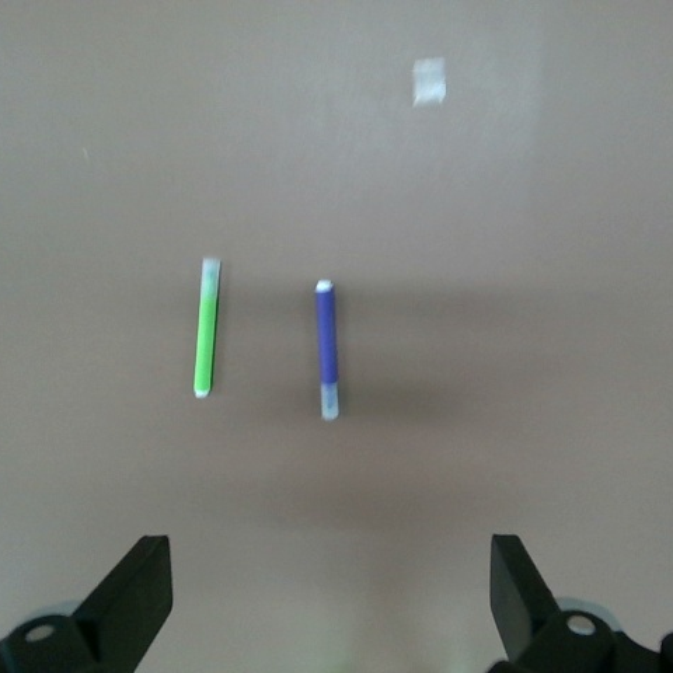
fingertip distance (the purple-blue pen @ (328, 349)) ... 345 millimeters.
